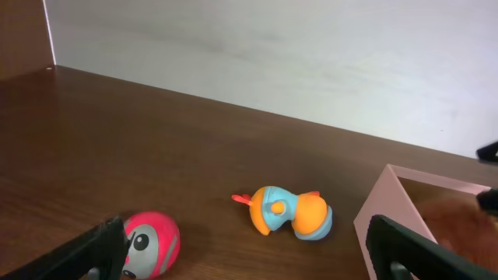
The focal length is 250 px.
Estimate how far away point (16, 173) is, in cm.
31.7
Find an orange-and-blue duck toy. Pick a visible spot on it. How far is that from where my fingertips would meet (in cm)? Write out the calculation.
Where the fingertips would meet: at (247, 229), depth ≈ 9.5 cm
Orange-and-blue duck toy: at (277, 206), depth ≈ 28.2 cm
Ahead = object depth - fingertip depth = 28.2 - 9.5 = 18.7 cm
Right of the fingertips ≈ 3.2 cm
Down from the fingertips ≈ 4.0 cm
Total distance = sqrt(ahead^2 + right^2 + down^2) = sqrt(18.7^2 + 3.2^2 + 4.0^2) = 19.4 cm
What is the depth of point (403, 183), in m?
0.303
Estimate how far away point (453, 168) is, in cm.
54.1
